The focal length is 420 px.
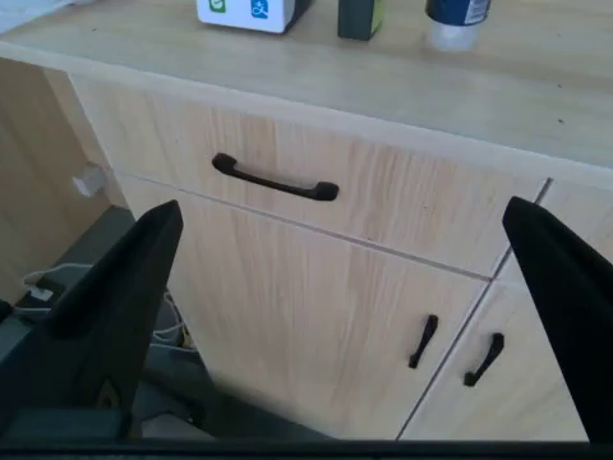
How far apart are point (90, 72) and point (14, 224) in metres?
1.055

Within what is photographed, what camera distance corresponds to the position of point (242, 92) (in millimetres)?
349

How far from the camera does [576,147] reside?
295mm

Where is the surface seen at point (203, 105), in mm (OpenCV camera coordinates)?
(-92, -111, 370)

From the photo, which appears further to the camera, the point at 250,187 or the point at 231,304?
the point at 231,304

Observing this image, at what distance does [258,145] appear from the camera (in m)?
0.381

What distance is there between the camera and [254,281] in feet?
1.910

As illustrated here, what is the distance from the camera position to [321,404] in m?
0.893

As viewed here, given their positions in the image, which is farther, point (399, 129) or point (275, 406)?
point (275, 406)

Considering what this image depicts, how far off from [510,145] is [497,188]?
3.9 cm

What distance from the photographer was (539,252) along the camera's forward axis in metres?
0.099

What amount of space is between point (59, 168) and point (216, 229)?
1.036m

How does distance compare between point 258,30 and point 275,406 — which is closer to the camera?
point 258,30

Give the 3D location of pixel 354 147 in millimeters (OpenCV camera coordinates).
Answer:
(39, -68, 341)

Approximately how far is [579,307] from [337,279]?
1.365 ft

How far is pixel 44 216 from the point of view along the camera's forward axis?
4.241 ft

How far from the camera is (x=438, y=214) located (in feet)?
1.189
